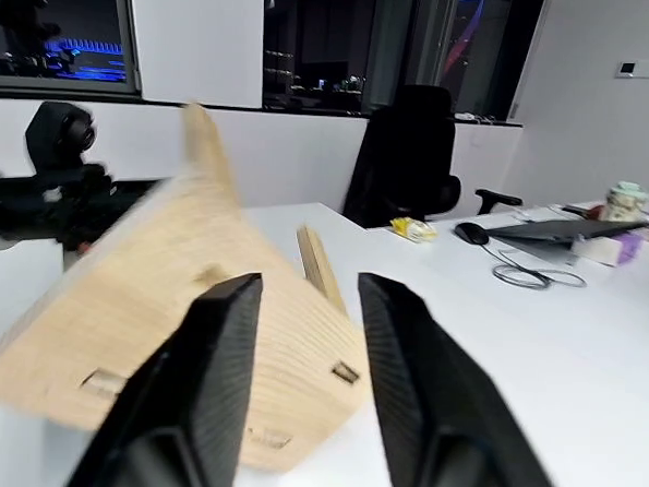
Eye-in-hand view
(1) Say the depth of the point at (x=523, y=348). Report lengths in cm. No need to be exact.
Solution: 47
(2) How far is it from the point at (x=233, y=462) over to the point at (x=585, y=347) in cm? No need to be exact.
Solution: 59
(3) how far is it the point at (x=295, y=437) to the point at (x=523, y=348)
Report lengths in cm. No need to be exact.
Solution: 38
